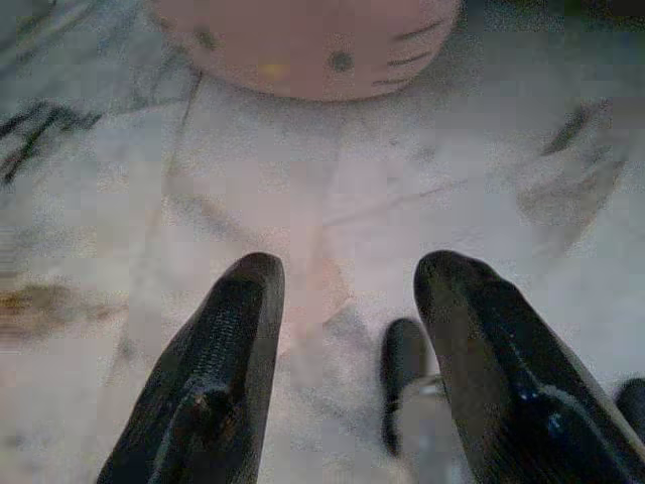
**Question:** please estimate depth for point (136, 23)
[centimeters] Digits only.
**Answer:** 77.6

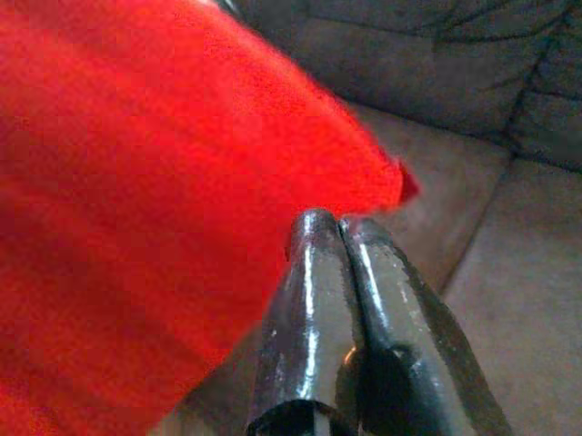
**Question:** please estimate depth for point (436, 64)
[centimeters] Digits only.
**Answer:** 55.0

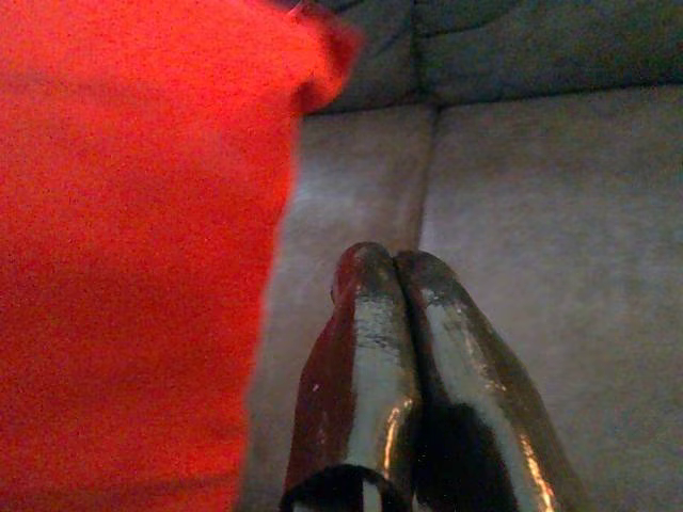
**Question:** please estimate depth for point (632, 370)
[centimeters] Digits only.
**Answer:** 29.5

